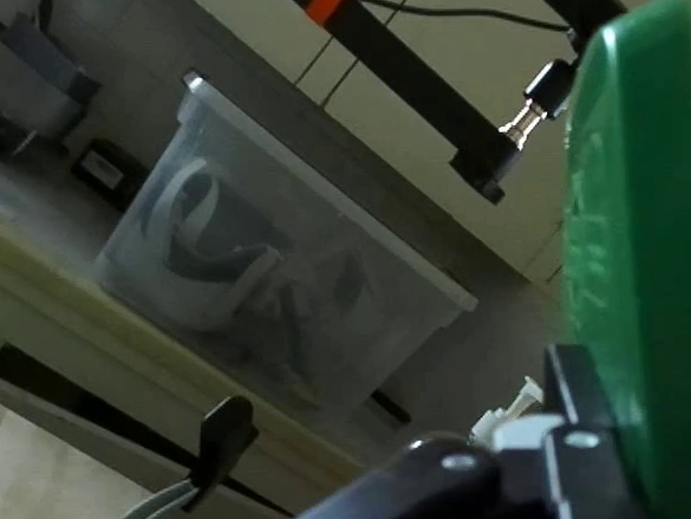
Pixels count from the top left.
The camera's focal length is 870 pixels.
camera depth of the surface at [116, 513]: 0.6 m
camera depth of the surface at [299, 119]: 1.3 m
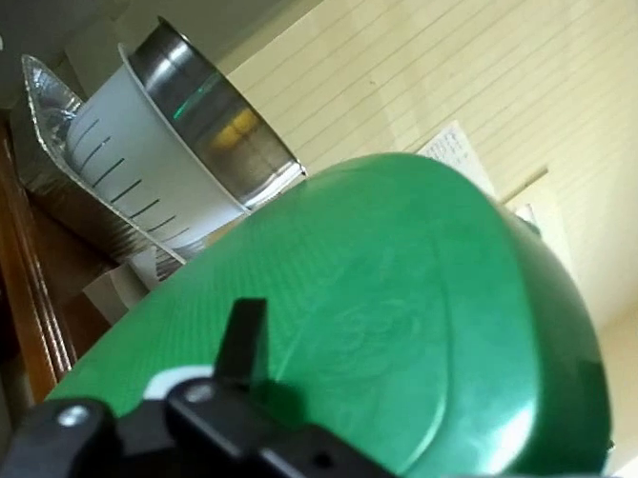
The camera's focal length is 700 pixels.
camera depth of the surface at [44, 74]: 0.9 m
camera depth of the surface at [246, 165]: 0.8 m
